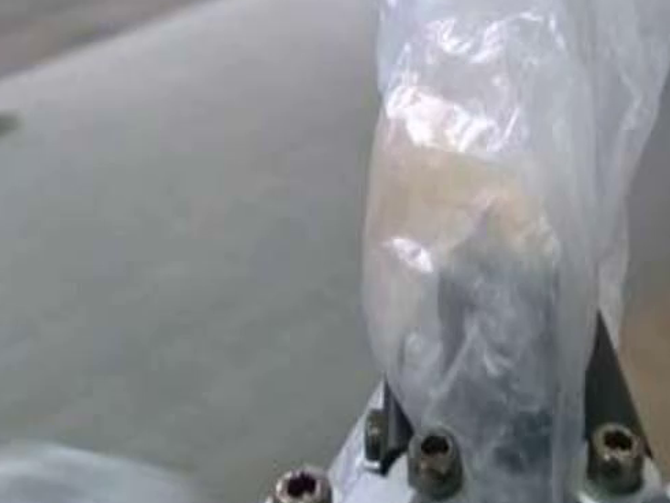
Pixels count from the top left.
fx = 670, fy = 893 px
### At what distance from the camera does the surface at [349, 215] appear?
1158 millimeters.

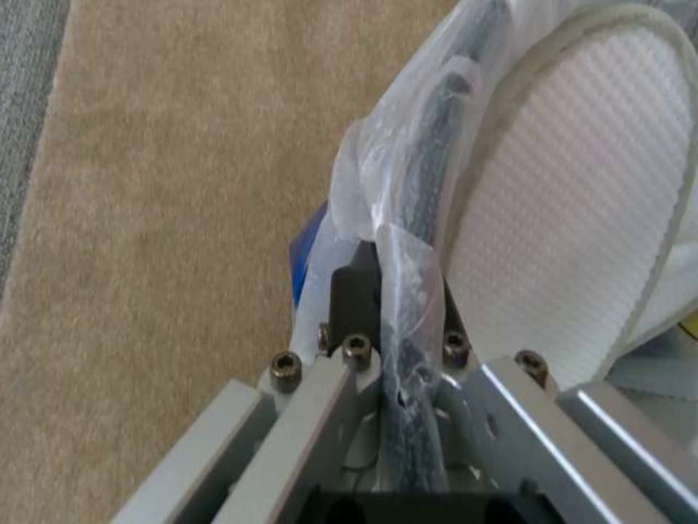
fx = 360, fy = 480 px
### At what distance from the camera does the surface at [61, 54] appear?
444 millimeters.

